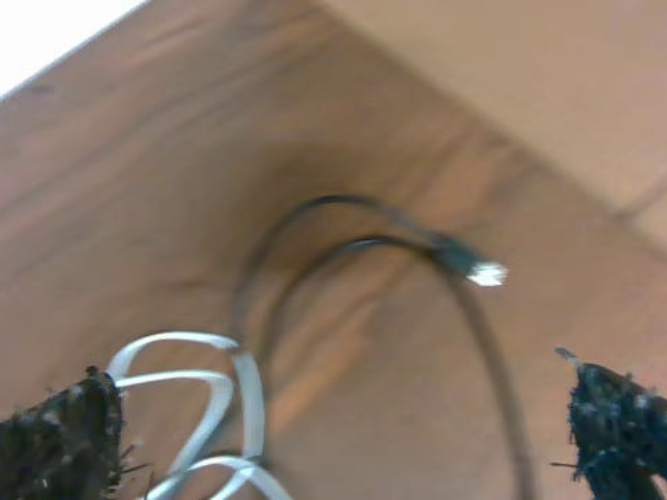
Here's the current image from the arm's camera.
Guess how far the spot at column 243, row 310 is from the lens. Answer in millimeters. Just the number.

289

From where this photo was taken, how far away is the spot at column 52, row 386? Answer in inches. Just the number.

11.0

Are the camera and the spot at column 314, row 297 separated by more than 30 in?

No.

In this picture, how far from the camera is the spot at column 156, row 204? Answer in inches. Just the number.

12.7

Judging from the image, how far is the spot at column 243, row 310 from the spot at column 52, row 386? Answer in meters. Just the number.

0.127

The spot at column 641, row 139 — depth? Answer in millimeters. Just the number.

255

